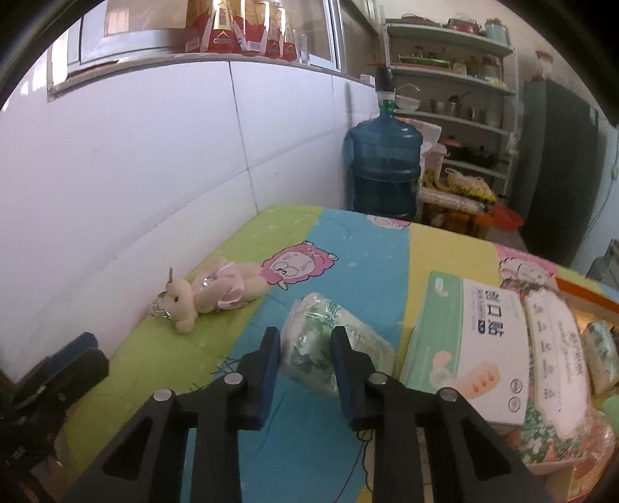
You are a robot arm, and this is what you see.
How far from the camera would you say the small cream plush toy at pixel (209, 294) is? A rough figure will do.

Looks like 8 inches.

depth from camera for the bright cartoon-print quilt at pixel (348, 248)
A rough figure will do.

That's 11 inches.

Give the depth of the spot at pixel (102, 263) relative to the camera. A rough figure will do.

Looks like 7 inches.

Which one is deeper in the image, the spot at pixel (476, 346) or the spot at pixel (221, 192)?

The spot at pixel (221, 192) is more distant.

How far does the spot at pixel (311, 317) lie from the point of view of this shot? A rough figure will do.

Depth: 5 inches.

Find the difference in distance from the camera, the spot at pixel (253, 117) versus the spot at pixel (480, 329). A rough figure will do.

It's 9 inches farther away.

If I'm looking through this camera, how far away is the spot at pixel (349, 240)? A rough figure will do.

It's 11 inches away.

